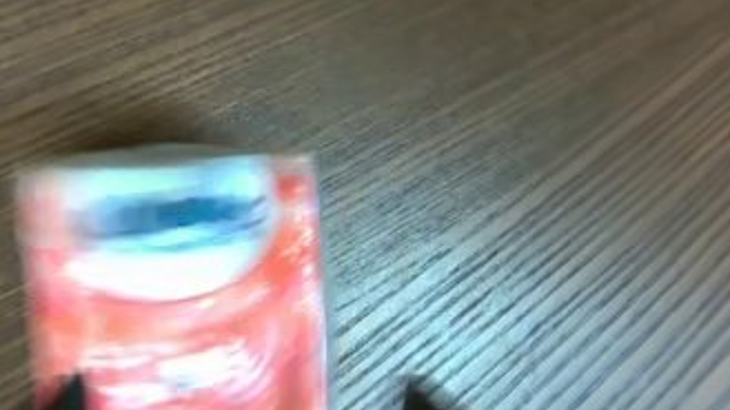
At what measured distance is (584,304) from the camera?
24.8 cm

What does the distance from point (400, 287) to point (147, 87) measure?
8.9 cm

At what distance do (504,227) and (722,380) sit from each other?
0.131m

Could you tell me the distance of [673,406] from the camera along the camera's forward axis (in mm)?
281

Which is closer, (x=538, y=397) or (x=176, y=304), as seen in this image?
(x=176, y=304)

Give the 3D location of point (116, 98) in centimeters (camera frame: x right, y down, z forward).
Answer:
(-5.4, -2.3, 14.9)

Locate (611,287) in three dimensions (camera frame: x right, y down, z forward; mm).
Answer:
(79, 26, 255)

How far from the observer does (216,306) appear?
12.6 centimetres

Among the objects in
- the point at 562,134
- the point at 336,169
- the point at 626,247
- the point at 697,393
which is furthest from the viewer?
the point at 697,393

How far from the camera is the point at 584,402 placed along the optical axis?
25.2cm

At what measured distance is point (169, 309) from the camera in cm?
12.1

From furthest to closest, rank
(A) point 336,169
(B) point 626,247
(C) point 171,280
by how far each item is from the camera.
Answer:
(B) point 626,247
(A) point 336,169
(C) point 171,280

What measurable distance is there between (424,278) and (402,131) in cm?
4.1

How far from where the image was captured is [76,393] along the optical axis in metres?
0.089

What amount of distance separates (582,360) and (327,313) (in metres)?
0.101

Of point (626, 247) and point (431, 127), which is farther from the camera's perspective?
point (626, 247)

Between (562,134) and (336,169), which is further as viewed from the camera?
(562,134)

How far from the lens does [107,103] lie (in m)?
0.148

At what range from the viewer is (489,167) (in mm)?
217

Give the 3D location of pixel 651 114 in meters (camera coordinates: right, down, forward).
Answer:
(0.095, -0.031, 0.259)

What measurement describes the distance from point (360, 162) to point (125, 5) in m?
0.073

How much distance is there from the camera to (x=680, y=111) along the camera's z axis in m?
0.268
